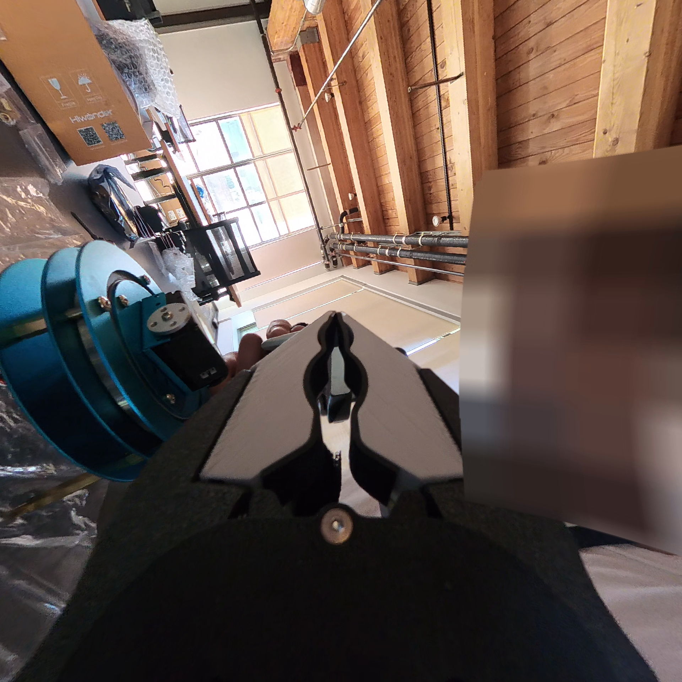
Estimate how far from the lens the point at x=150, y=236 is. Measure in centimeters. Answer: The camera is 47.5 centimeters from the point at x=150, y=236.
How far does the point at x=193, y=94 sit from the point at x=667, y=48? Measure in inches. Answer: I'd say 238.9 inches.
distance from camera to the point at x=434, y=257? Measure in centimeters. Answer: Somewhere near 331.2 centimeters.
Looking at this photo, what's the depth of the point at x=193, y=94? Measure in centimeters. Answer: Maybe 489.8 centimeters.
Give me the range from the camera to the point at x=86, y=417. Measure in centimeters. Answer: 11.0 centimeters.
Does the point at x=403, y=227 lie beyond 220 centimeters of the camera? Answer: yes
